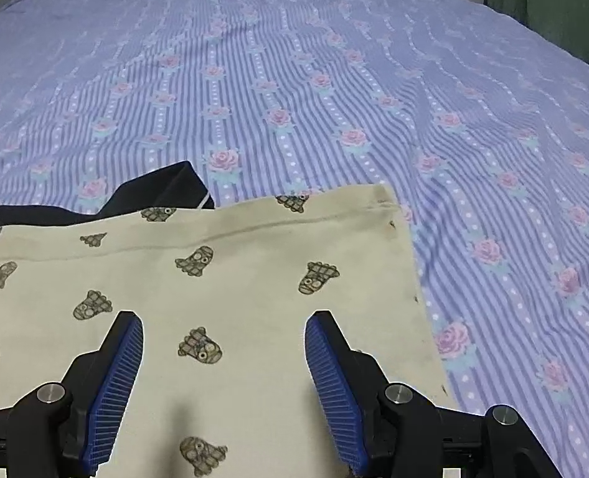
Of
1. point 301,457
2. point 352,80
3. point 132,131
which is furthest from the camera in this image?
point 352,80

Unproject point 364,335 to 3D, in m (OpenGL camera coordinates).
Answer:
(0.035, -0.047, -0.183)

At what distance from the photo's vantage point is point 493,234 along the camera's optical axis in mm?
224

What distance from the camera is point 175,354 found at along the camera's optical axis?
179 mm

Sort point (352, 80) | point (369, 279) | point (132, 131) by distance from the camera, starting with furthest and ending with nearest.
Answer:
point (352, 80) → point (132, 131) → point (369, 279)

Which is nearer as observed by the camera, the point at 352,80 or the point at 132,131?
the point at 132,131

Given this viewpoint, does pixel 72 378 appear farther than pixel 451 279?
No

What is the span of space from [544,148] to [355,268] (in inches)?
8.75

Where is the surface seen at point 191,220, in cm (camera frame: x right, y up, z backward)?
(-6.0, 1.1, -21.9)

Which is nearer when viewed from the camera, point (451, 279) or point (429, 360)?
point (429, 360)

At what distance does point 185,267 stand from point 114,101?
0.242 m

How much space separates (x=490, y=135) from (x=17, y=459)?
34.8cm

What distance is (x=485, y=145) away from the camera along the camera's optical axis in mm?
280

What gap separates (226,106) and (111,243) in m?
0.185

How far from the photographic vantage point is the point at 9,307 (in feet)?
0.568

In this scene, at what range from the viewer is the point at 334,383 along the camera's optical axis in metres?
0.089

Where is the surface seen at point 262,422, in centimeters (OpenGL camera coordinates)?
(-1.1, -8.2, -15.7)

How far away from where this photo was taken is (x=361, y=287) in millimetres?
199

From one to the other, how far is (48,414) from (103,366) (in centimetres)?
2.0

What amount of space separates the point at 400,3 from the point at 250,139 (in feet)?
1.678

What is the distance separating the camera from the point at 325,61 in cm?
38.3

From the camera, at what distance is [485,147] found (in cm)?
27.9

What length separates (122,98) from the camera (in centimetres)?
34.8
